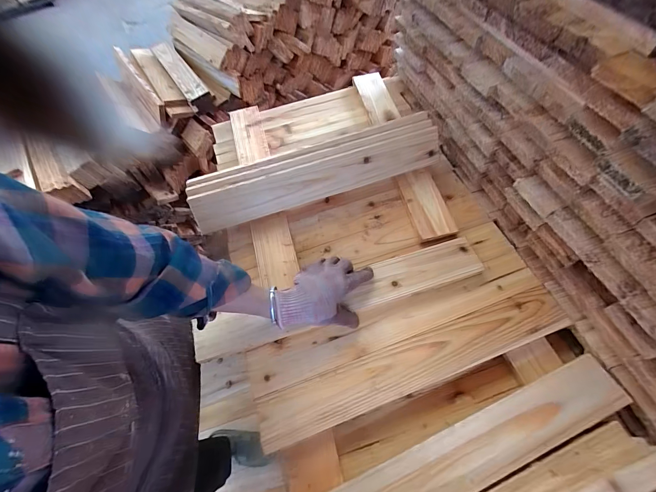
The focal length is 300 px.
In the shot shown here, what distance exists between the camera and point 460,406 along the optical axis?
455mm

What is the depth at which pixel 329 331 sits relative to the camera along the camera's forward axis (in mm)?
491

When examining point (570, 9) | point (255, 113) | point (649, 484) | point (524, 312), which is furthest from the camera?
point (255, 113)

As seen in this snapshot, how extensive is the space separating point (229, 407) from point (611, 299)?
109.8 centimetres

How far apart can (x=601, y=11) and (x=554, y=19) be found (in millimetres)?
44

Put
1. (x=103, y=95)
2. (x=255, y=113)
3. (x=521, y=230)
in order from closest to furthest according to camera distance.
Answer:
(x=521, y=230) < (x=255, y=113) < (x=103, y=95)

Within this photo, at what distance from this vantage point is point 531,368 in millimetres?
459

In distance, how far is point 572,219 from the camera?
439 mm

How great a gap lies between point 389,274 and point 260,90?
0.856 metres

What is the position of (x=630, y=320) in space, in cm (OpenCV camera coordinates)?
(39.9, 9.8, 39.8)

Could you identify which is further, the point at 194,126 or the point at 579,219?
the point at 194,126

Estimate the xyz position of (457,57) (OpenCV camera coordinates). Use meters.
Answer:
(0.235, -0.342, 0.549)

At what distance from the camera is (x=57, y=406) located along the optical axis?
19.2 cm

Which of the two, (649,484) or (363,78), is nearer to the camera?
(649,484)

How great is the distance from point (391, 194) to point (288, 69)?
713 millimetres

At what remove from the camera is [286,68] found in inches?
40.87

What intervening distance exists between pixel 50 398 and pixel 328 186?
18.78 inches

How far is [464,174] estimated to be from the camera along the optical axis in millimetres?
642

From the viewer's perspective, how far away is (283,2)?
92.1cm

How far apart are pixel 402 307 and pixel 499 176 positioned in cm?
29.4

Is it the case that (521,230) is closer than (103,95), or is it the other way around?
(521,230)

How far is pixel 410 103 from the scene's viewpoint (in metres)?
0.752

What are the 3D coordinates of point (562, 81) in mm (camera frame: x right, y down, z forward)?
(309, -217, 398)
